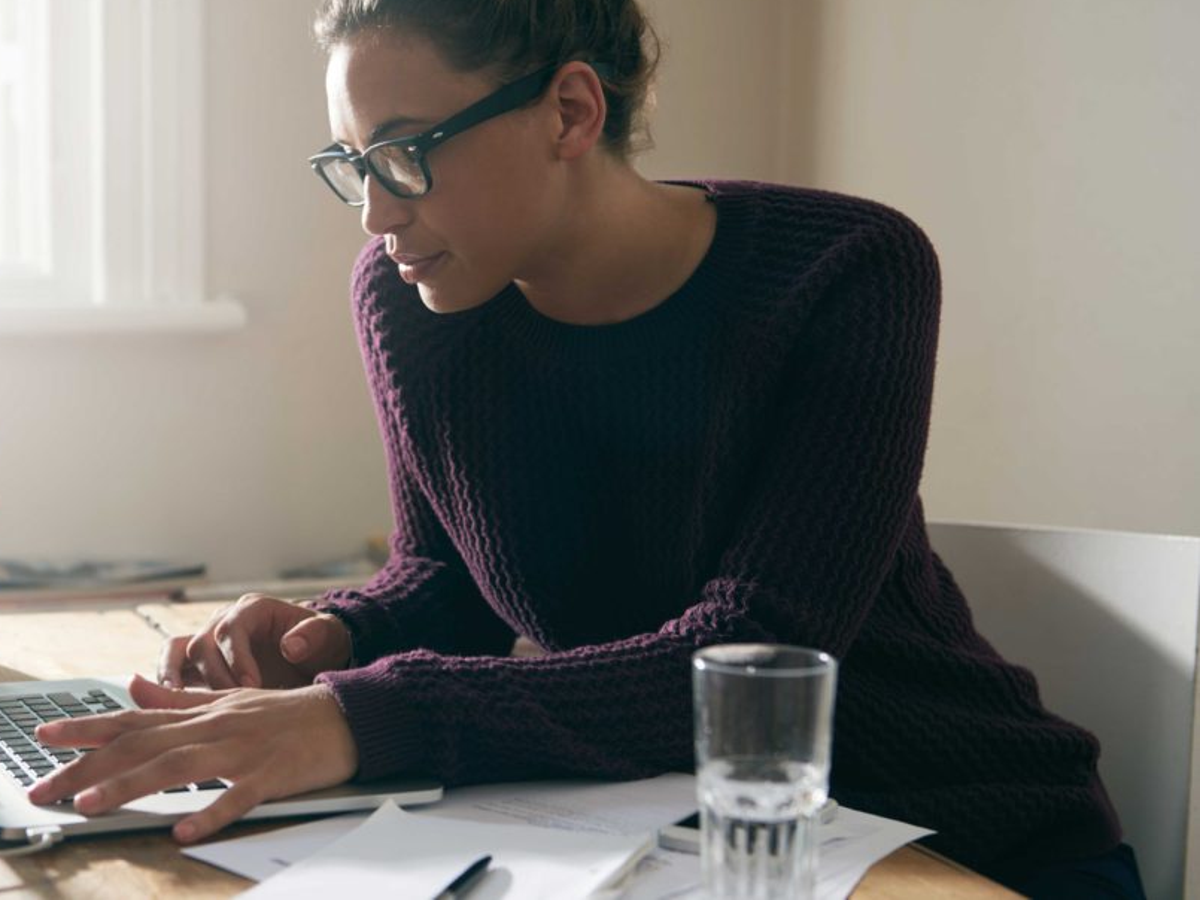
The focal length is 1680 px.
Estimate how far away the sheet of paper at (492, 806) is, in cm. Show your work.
Opposite edges: (187, 854), (692, 796)
Actual span ≈ 27.8 cm
Span in the image = √((692 − 187)² + (854 − 796)²) = 508 px
Depth = focal length × actual span / span in the image = 1680 × 27.8 / 508 = 91.9 cm
